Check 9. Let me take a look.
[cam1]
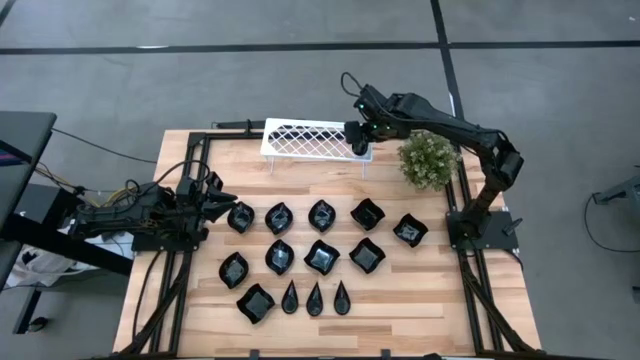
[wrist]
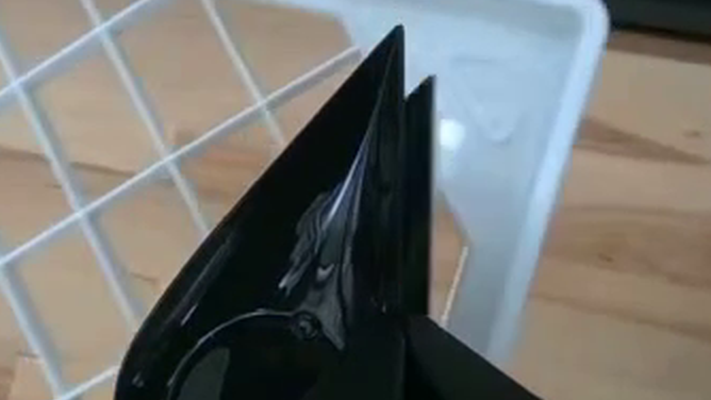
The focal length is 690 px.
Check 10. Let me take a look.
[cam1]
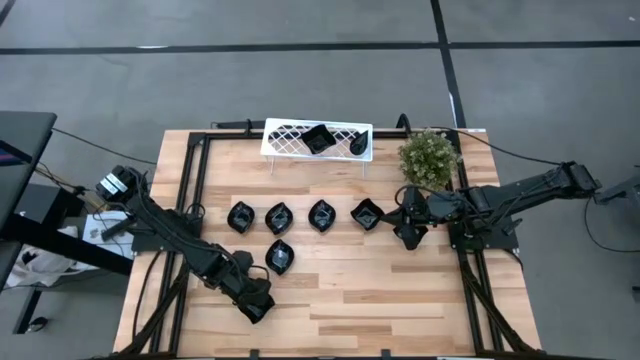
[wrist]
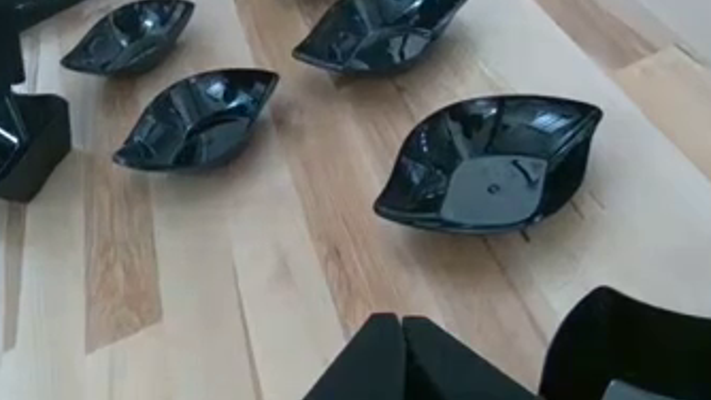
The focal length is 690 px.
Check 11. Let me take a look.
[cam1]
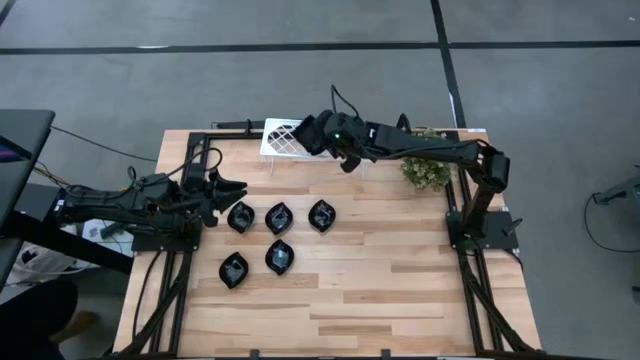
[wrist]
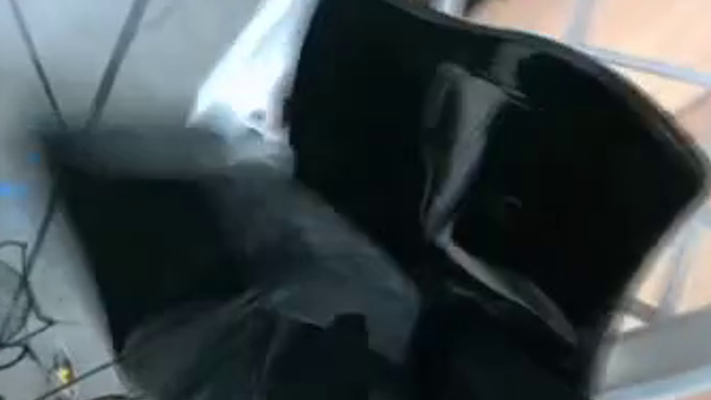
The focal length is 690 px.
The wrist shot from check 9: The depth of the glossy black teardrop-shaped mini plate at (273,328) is 107 mm.
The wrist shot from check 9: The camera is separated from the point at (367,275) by 106 mm.
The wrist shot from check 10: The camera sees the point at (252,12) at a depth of 517 mm.
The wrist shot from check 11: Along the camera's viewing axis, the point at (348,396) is 77 mm out.
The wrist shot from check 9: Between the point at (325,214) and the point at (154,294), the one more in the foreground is the point at (325,214).
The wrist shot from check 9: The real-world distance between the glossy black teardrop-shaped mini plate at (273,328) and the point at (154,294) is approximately 207 mm.
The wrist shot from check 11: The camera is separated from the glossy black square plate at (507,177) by 105 mm.
